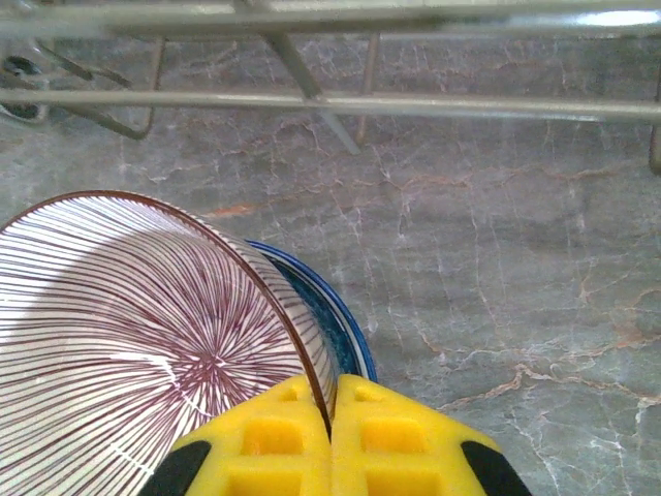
Relative to the camera, the striped bowl seen at (134, 341) sits at a depth of 13.7 centimeters.
Relative to the camera, the spot at pixel (458, 240) sits at a depth of 18.9 centimeters.
Relative to the camera, the spot at pixel (371, 145) sits at a depth of 20.3 centimeters.
Relative to the camera, the spot at pixel (563, 327) sits at a depth of 17.5 centimeters.
